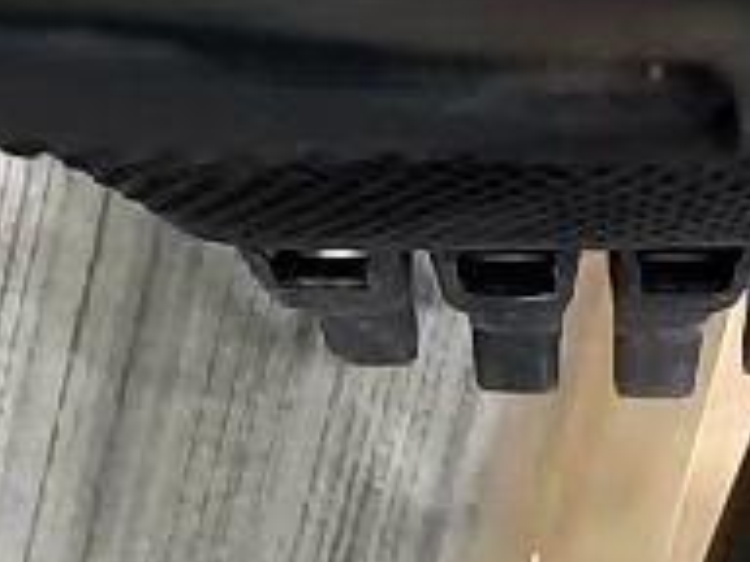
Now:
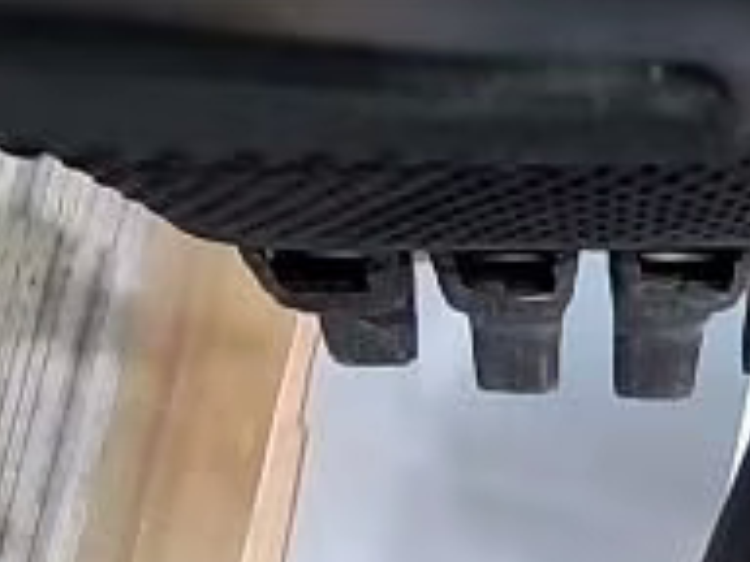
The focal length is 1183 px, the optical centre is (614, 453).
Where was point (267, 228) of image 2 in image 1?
on the gripper
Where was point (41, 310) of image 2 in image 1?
hidden
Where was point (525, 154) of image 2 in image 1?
on the gripper
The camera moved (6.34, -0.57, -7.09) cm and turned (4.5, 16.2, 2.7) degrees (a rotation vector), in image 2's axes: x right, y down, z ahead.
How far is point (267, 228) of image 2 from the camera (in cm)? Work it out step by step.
Match in image 1: it moves with the camera, so can't triangulate
Depth by eye ≈ 10.6 cm
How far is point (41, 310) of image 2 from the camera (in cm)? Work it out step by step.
Match in image 1: hidden, so can't triangulate
Depth by eye ≈ 61.1 cm
